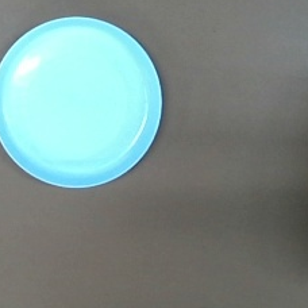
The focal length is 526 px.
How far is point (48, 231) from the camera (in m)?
0.607
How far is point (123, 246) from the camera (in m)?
0.608
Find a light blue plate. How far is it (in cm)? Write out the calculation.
Location: (76, 101)
Opposite edges: (77, 16), (77, 188)
Size in pixels = 188 - 16 = 172 px
Actual size ≈ 18.8 cm
Distance from the camera = focal length · actual size / size in pixels = 526 · 18.8 / 172 = 57.5 cm
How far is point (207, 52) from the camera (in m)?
0.583
